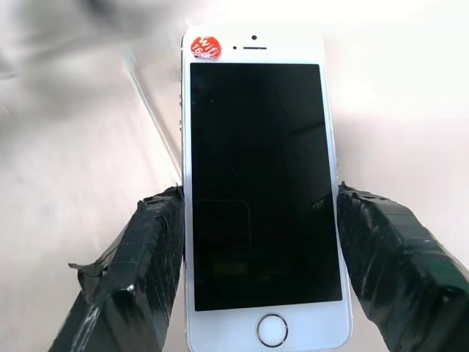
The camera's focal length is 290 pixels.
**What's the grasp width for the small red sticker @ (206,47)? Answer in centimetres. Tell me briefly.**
To fit around the small red sticker @ (206,47), the fingers should spread 1.2 cm.

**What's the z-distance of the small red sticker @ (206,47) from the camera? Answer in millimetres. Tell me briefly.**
The small red sticker @ (206,47) has a depth from the camera of 112 mm.

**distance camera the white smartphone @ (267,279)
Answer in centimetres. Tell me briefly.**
The white smartphone @ (267,279) appears at a camera distance of 9.4 cm.

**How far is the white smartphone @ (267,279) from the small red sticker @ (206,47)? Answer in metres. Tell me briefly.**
distance from the white smartphone @ (267,279) to the small red sticker @ (206,47) is roughly 0.088 m

